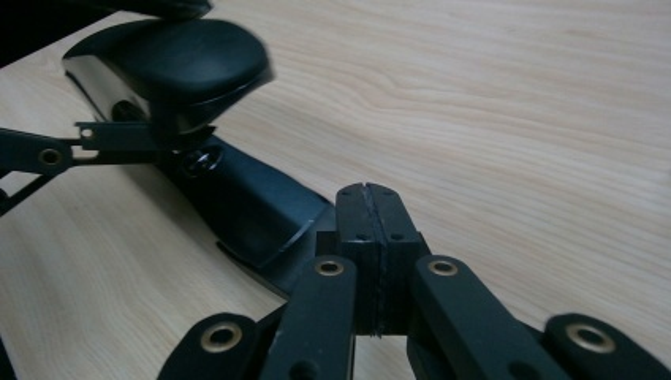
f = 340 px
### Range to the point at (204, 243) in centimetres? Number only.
17.6

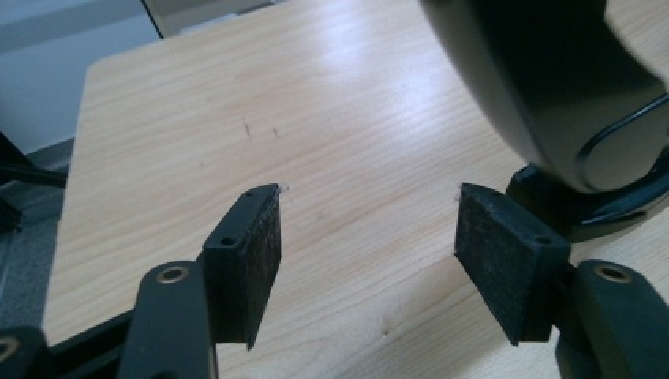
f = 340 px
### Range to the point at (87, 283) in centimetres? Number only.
20.3

